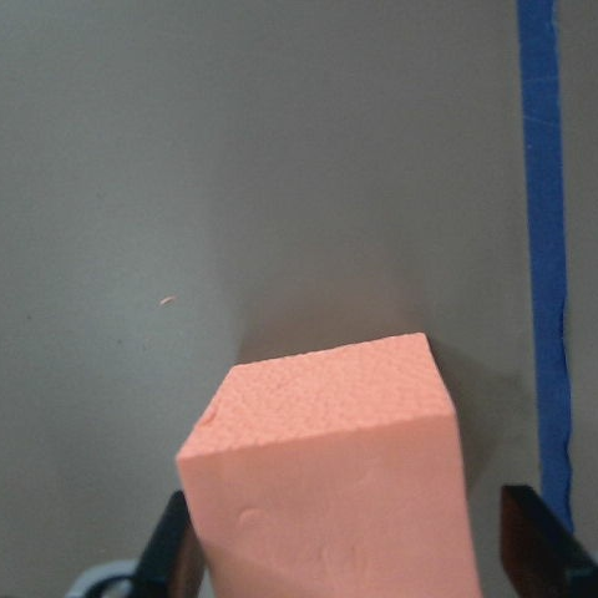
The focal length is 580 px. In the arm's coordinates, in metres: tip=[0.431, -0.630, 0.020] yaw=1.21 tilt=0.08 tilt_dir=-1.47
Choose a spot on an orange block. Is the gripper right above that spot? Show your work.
Orange block: pixel (335, 487)
Going straight down, the gripper lands at: (349, 509)
Error right in the image ≈ -0.002 m
Error up in the image ≈ 0.026 m
Image right, in the arm's axes = (cos(yaw), sin(yaw)) = (cos(1.21), sin(1.21)) = (0.353, 0.936)
Image up, in the arm's axes = (-sin(yaw), cos(yaw)) = (-0.936, 0.353)
Move = error right * image right + error up * image up = -0.002 * (0.353, 0.936) + 0.026 * (-0.936, 0.353) = (-0.025, 0.007) m
Target = tip + move = (0.431, -0.630) + (-0.025, 0.007) = (0.406, -0.623) m
Length of the move = sqrt((-0.025)^2 + 0.007^2) = 0.026 m
Lined up (within 0.02 m)? 0.026 >= 0.02, so no
